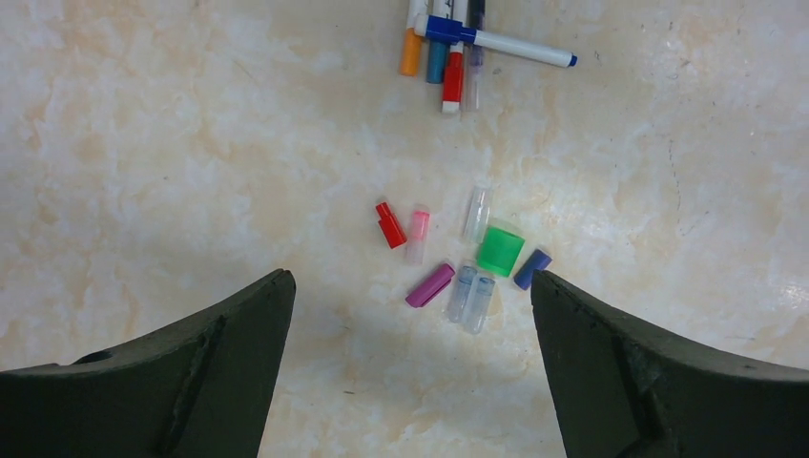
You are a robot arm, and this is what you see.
[request] How far is it from the fingertips to the pink cap seen at column 417, row 234? (Unit: centimeters) Reply in plain English.
[reply] The fingertips are 16.0 centimeters from the pink cap seen at column 417, row 234.
[request] I need the distance from the fingertips to the loose pen caps. (Unit: centimeters) Reply in plain English.
[reply] That's about 16.1 centimeters.
[request] Please report the left/right offset of the red cap seen at column 389, row 225 from the gripper. (Unit: centimeters) Reply in plain English.
[reply] Estimate: 1.6 centimeters to the left.
[request] In which direction and by how much should the end effector translate sideways to align with the larger green cap seen at column 500, row 251? (Unit: centimeters) Reply in plain English.
[reply] It's 6.3 centimeters to the right.
[request] Determine if the end effector, advanced 20 centimeters along its pointing direction, would still be short of the larger green cap seen at column 500, row 251. Reply YES or NO.
[reply] NO
